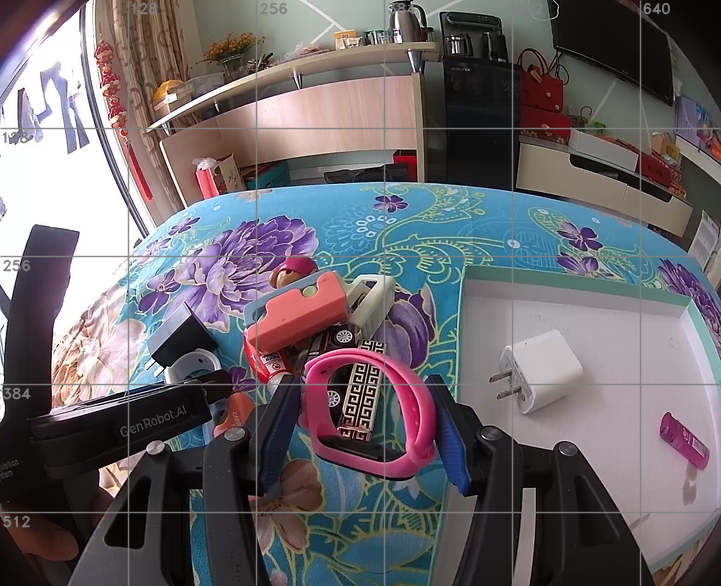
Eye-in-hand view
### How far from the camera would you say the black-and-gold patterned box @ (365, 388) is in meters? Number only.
0.160

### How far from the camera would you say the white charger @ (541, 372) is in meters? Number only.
0.131

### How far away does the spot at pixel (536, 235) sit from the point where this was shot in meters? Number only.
0.258

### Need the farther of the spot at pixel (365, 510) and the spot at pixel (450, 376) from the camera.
spot at pixel (450, 376)

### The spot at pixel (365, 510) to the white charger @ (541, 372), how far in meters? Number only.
0.125

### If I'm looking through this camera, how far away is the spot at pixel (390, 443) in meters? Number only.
0.148

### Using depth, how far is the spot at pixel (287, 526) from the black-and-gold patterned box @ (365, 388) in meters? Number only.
0.097

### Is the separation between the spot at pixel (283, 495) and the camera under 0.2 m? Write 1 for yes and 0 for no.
1

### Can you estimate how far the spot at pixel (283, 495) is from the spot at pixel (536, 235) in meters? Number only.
0.337

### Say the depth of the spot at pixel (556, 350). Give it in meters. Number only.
0.138

